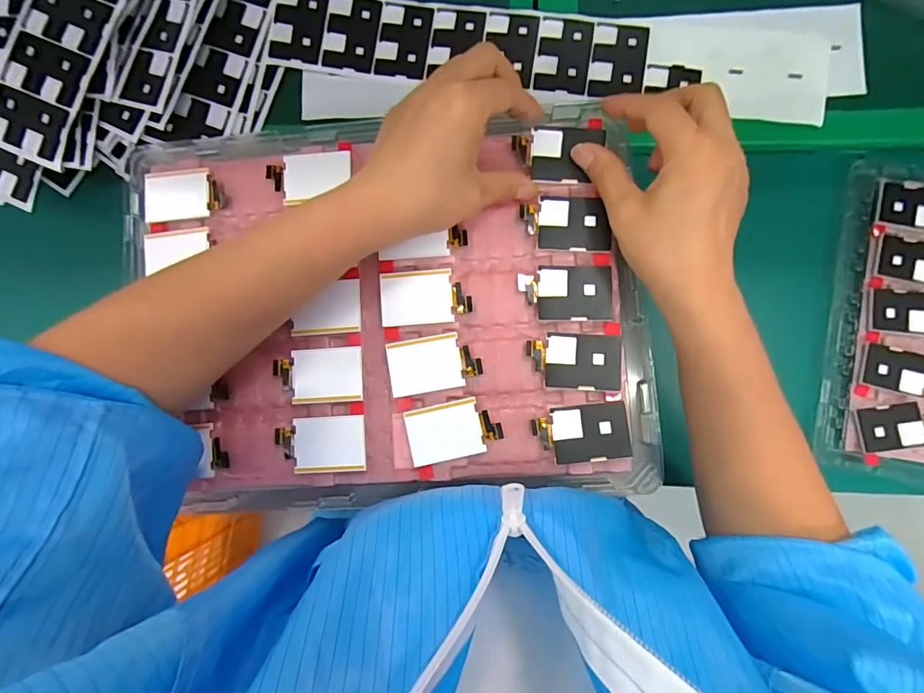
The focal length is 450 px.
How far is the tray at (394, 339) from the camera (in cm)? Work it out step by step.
Endpoints: (131, 276), (634, 276)
Actual size ≈ 33.7 cm
Size in pixels = 634 − 131 = 503 px
Depth = focal length × actual size / size in pixels = 450 × 33.7 / 503 = 30.1 cm
